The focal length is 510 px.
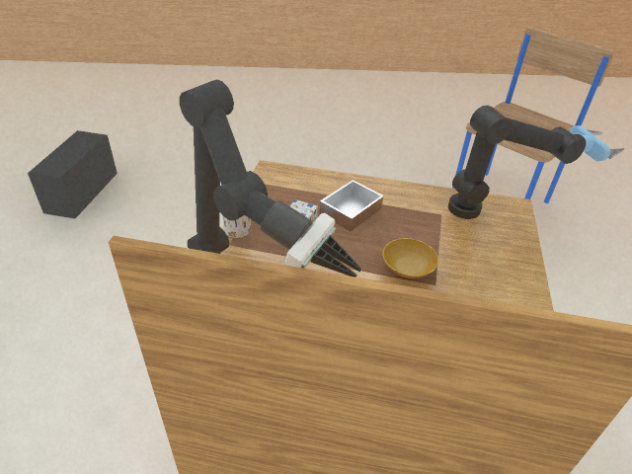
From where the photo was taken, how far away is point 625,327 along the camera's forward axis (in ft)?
2.749

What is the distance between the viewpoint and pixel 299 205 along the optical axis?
61.68 inches

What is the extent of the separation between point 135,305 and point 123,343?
3.442ft

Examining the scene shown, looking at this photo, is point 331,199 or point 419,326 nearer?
point 419,326

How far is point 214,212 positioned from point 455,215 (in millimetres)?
844

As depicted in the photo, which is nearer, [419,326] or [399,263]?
[419,326]

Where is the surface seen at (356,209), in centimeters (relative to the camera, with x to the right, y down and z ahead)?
(13.4, -8.9, 165.7)

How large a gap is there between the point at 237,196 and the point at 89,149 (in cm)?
198.1

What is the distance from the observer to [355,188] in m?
1.703

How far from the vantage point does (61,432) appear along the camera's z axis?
170.9 cm

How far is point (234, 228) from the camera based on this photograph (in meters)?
1.502

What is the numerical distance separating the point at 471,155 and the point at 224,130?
0.872 meters

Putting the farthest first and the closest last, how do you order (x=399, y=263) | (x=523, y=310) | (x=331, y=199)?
(x=331, y=199) → (x=399, y=263) → (x=523, y=310)

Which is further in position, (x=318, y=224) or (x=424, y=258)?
(x=424, y=258)

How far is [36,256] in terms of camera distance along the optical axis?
2.347 meters

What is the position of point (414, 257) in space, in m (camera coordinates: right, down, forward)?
(0.290, 0.060, 1.491)

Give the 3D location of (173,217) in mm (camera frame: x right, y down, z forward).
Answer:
(-733, -99, 2599)

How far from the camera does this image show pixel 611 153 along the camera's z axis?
163.1 cm

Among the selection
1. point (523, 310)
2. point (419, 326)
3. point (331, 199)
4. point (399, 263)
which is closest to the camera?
point (523, 310)

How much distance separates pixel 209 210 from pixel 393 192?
2.589 feet

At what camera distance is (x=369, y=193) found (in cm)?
166.6

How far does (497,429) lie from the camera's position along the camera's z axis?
3.527 feet

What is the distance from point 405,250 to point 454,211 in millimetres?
268
